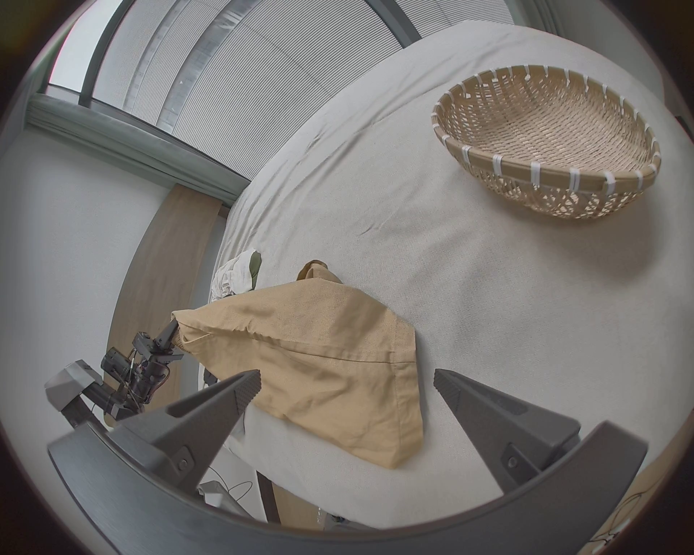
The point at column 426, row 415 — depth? 15.9 centimeters
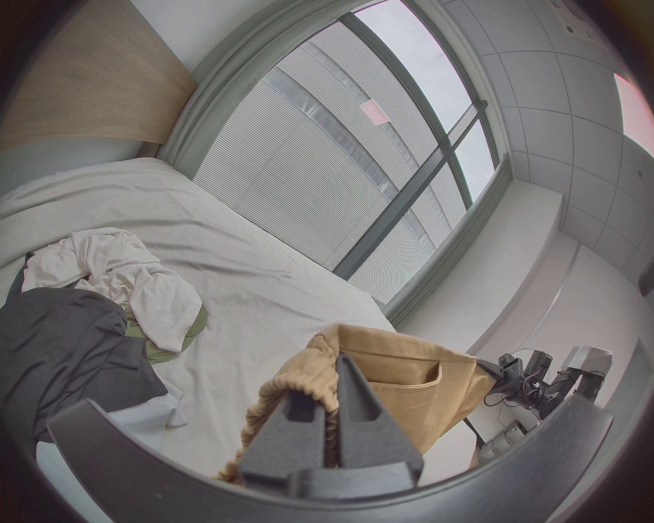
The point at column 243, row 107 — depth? 78.8 centimeters
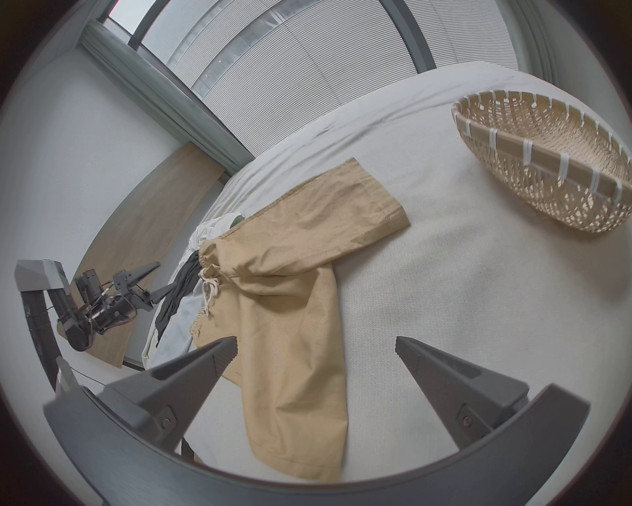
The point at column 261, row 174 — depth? 68.7 centimeters
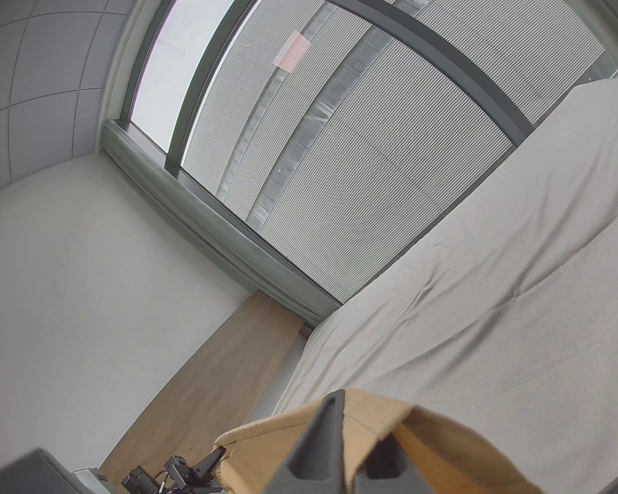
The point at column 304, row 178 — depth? 122.3 centimeters
